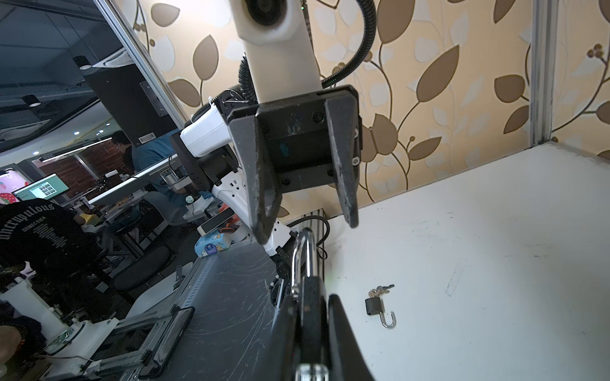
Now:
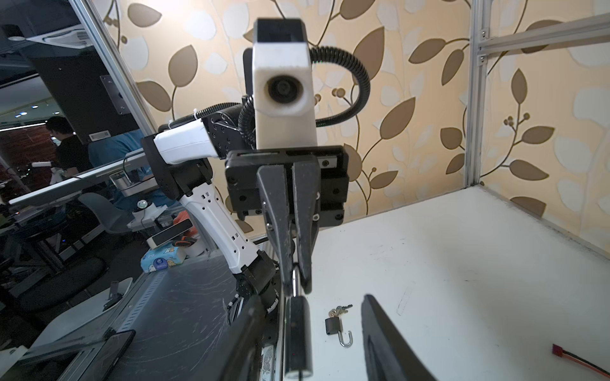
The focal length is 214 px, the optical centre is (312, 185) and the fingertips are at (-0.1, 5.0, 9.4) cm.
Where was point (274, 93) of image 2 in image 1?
[255, 12]
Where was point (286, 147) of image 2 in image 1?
[289, 96]
